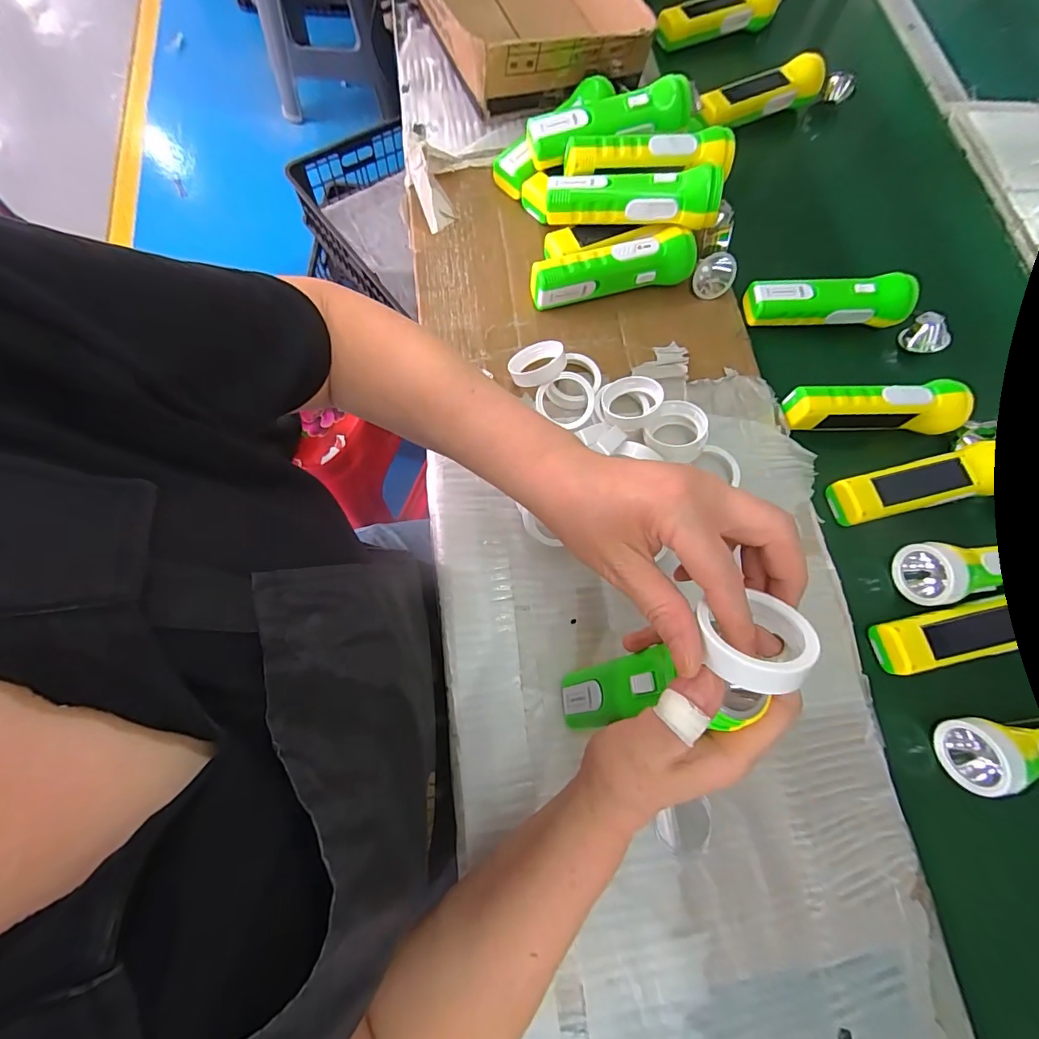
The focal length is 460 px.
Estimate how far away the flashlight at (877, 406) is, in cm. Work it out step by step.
Edges: (781, 406), (974, 406)
Real size ≈ 17.8 cm
Apparent size = 974 − 781 = 193 px
Depth = focal length × real size / apparent size = 460 × 17.8 / 193 = 42.4 cm
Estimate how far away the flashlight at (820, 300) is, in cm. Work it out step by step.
Edges: (742, 309), (919, 296)
Real size ≈ 17.6 cm
Apparent size = √((919 − 742)² + (309 − 296)²) = 177 px
Depth = focal length × real size / apparent size = 460 × 17.6 / 177 = 45.7 cm
